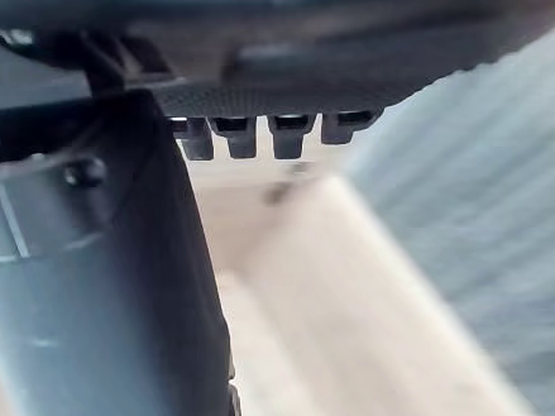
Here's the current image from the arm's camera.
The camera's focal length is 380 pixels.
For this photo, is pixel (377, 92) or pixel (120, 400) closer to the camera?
Pixel (120, 400)
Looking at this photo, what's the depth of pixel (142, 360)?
5.8 cm
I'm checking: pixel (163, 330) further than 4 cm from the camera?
Yes
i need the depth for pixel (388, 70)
7.1 cm
